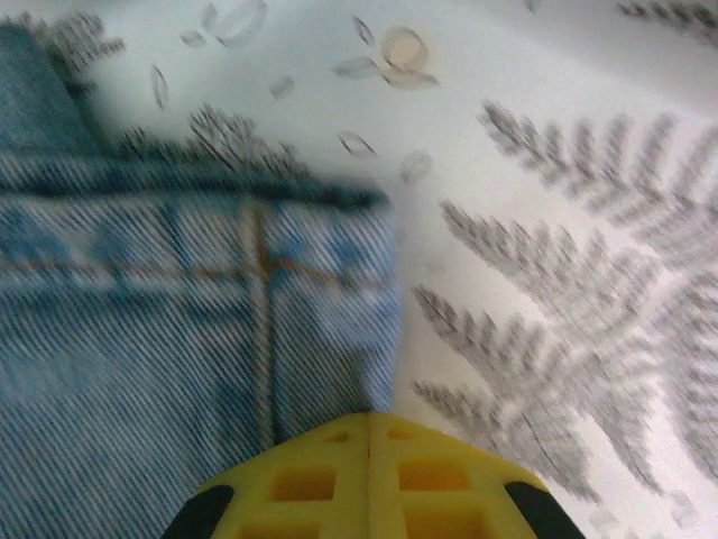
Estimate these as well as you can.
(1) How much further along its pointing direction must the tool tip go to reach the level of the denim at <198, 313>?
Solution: 0.007 m
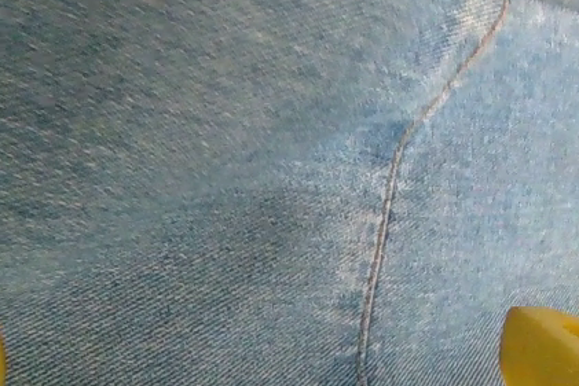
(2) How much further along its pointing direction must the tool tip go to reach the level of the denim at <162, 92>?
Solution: 0.027 m
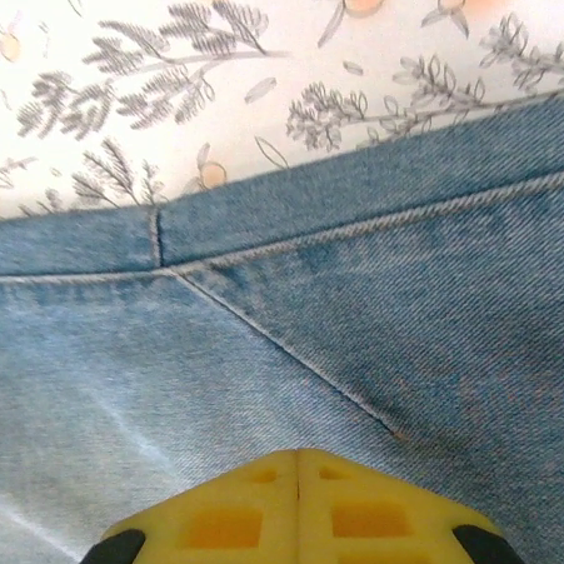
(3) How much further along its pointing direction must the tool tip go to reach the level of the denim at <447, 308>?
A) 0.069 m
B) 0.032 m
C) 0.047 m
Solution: C
